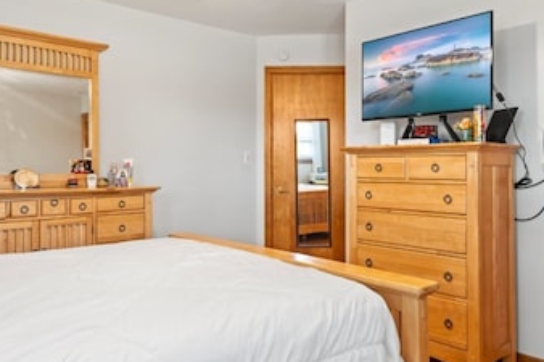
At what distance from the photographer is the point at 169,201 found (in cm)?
438

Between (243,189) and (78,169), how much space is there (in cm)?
160

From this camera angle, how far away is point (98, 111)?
3.94m

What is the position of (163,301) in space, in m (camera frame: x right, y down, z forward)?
(-0.30, 0.33, 1.43)

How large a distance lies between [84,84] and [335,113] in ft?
7.40

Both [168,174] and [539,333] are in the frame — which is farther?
[168,174]

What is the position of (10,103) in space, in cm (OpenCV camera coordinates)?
(-181, -55, 360)

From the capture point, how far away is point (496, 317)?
2.63 m

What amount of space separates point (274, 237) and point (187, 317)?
3.66 metres

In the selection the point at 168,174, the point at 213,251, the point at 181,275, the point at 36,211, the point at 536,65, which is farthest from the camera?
the point at 168,174

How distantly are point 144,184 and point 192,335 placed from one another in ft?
10.4

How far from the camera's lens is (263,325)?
1.29 meters

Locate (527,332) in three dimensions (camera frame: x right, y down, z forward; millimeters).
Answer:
(1470, 867, 2781)

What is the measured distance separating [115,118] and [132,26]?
79 cm

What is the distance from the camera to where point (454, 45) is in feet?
9.30

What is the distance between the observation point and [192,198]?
14.9 feet

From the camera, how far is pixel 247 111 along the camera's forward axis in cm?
491

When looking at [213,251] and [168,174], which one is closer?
[213,251]

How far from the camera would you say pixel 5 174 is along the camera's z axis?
3562 mm

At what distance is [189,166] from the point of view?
4509 millimetres

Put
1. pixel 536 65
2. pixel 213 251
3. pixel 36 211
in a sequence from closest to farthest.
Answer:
1. pixel 213 251
2. pixel 536 65
3. pixel 36 211

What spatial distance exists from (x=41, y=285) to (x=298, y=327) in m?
0.86

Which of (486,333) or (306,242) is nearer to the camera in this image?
(486,333)
